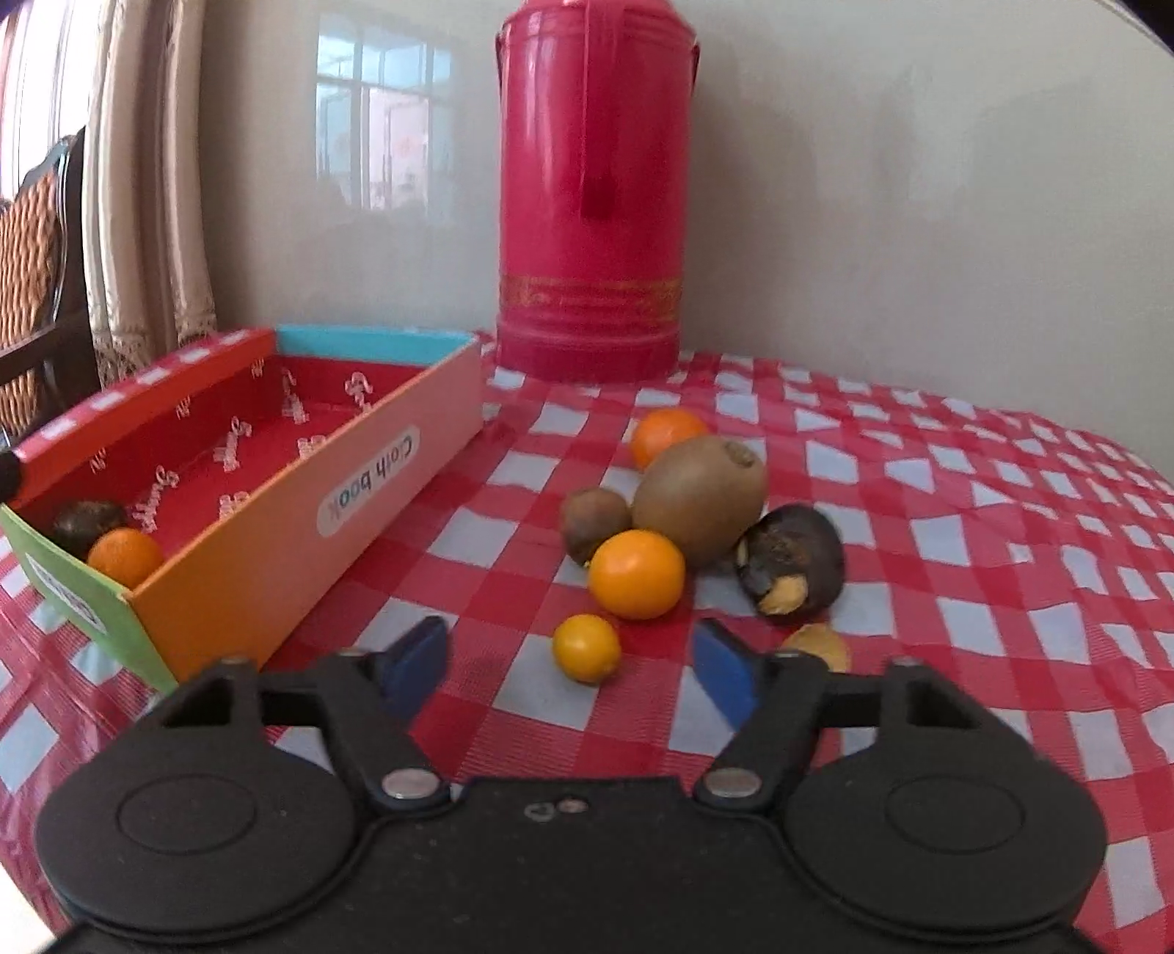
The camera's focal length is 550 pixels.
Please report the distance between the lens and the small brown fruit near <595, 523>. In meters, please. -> About 0.205 meters.
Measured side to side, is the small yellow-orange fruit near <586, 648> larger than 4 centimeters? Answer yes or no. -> no
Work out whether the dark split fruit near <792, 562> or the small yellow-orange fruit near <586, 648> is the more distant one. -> The dark split fruit is the more distant one.
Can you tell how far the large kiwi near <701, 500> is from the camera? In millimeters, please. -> Close to 187 millimeters.
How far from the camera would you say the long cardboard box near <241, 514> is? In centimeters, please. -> I'd estimate 14.0 centimeters.
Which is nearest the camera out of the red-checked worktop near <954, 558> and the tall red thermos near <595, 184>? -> The red-checked worktop is closer to the camera.
